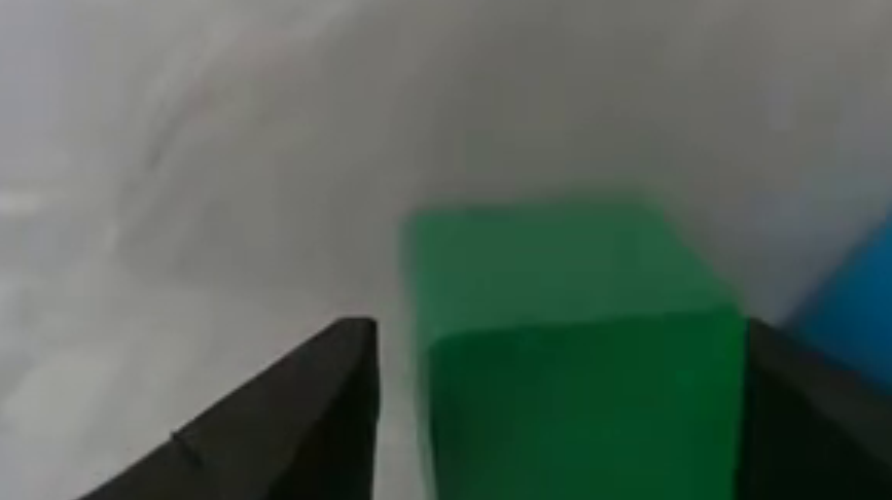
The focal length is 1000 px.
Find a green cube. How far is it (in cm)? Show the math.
Position in the image: (578, 319)
Edges: (426, 404), (743, 381)
Apparent size = sqrt((743 - 426)**2 + (404 - 381)**2) = 318 px
Actual size ~ 3.0 cm
Distance = focal length * actual size / apparent size = 1000 * 3.0 / 318 = 9.4 cm
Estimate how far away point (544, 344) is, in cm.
8.9
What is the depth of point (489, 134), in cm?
11.5
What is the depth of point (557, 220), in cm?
11.1
